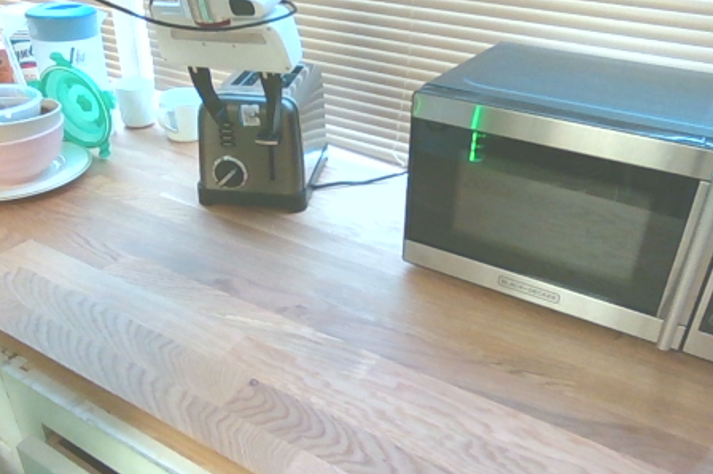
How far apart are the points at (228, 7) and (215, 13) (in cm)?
1.9
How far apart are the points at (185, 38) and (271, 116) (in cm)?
14.7
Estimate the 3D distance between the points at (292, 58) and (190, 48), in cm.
14.8
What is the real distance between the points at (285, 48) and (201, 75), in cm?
15.4
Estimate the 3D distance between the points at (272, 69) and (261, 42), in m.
0.04
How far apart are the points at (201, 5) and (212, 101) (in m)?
0.16
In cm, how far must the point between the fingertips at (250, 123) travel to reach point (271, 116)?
5.0
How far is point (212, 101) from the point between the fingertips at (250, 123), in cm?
6.0
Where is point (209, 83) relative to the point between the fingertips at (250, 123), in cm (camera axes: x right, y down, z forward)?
-5.1, -4.8, -3.6
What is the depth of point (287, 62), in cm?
77.4
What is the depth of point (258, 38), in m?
0.77
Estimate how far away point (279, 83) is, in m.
0.83
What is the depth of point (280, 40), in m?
0.75
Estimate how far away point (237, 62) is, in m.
0.80
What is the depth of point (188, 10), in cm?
74.9
